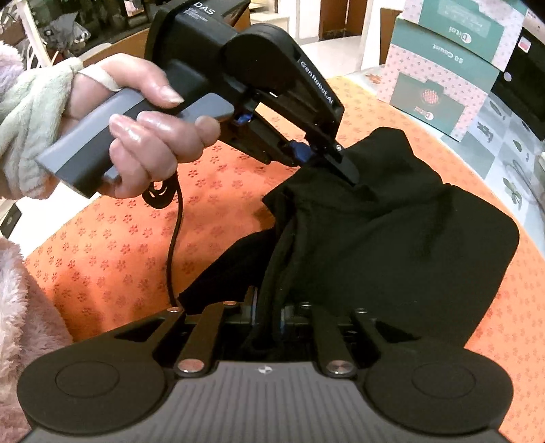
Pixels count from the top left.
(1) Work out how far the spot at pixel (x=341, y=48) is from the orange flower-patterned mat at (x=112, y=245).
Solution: 115.7 inches
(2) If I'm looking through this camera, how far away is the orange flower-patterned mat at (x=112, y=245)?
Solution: 9.0 inches
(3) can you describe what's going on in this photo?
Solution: someone's hand is holding a black power tool with a cord, right next to a bunched-up black cloth on an orange patterned covering. dark gripper parts reach in from the bottom of the view and seem to be at the cloth. there are some teal and pink patterned boxes in the background.
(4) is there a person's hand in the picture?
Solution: yes, on the left side
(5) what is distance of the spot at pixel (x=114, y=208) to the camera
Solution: 9.9 inches
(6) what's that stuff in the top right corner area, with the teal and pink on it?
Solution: stacked patterned boxes
